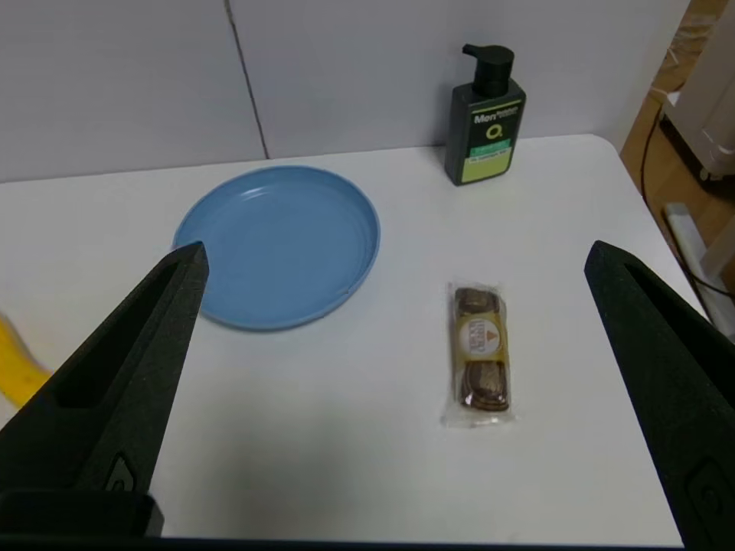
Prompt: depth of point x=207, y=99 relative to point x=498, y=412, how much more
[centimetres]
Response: 14.3

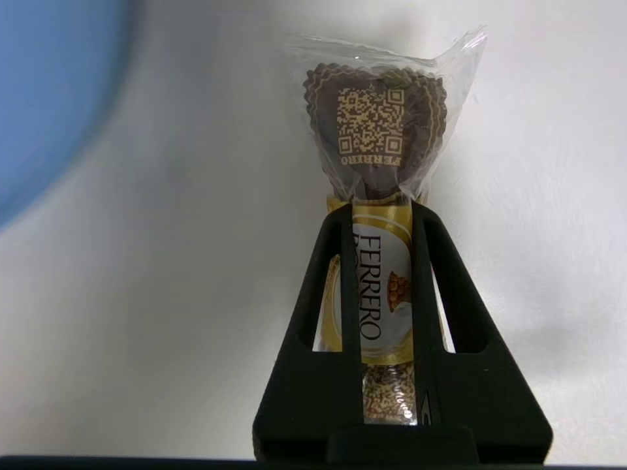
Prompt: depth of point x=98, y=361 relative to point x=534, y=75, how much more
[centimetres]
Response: 2.5

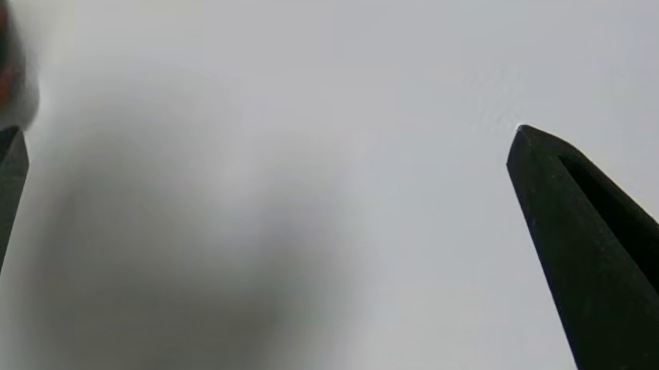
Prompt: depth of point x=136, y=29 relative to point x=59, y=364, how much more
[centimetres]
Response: 6.0

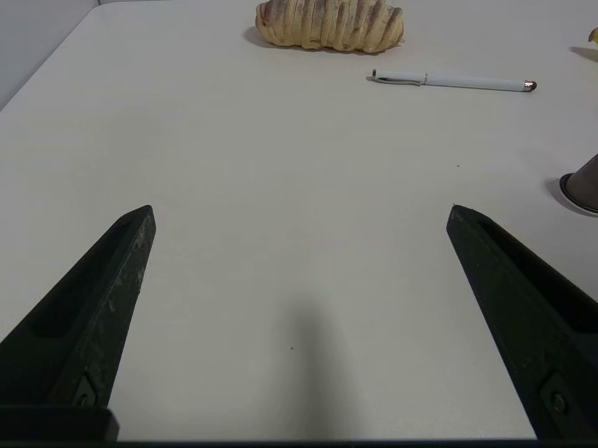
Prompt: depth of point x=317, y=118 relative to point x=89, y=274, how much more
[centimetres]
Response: 29.3

